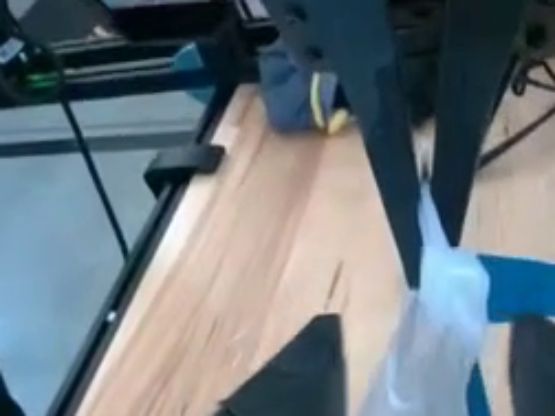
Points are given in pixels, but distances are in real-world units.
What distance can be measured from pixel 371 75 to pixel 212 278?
29.3cm

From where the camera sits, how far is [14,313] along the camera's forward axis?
1687 millimetres

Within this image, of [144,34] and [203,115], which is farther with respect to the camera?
[203,115]

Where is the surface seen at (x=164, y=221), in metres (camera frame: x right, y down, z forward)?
(-0.074, 0.009, 0.497)

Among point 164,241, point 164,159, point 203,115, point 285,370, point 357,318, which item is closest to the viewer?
point 285,370

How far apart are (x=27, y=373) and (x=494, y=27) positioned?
1.54 m

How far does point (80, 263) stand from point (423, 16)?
1654mm

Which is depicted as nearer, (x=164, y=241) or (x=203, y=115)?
(x=164, y=241)

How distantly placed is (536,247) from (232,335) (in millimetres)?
174

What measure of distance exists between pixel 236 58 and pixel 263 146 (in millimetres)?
97

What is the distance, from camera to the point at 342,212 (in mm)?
445

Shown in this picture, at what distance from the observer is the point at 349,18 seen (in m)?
0.16

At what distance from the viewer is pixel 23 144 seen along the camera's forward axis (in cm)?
225.4

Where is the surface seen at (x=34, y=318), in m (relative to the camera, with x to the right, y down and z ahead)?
(-0.533, 0.246, 1.656)

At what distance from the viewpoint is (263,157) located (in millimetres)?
514

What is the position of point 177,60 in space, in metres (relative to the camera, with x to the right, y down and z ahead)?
(-0.080, -0.121, 0.610)

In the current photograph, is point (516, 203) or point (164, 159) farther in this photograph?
point (164, 159)

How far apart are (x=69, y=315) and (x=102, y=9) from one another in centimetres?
149.8

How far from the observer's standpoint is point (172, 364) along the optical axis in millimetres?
401

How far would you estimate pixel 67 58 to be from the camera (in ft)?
2.26

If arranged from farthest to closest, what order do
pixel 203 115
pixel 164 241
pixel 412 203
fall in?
1. pixel 203 115
2. pixel 164 241
3. pixel 412 203

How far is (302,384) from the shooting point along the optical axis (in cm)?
7.9

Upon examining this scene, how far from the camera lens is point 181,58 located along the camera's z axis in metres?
0.61
